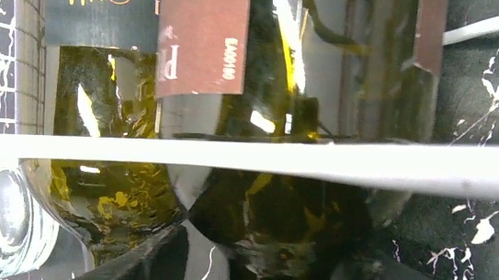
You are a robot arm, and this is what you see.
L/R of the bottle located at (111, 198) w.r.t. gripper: left
